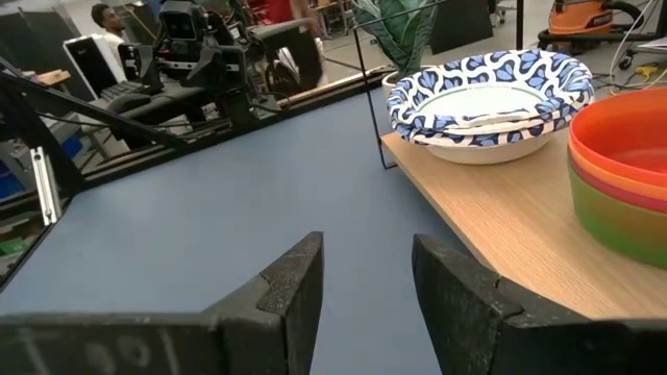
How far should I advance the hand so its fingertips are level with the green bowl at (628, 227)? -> 6.6 cm
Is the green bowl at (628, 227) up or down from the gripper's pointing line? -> down
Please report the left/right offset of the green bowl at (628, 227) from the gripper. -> 14.6 cm right
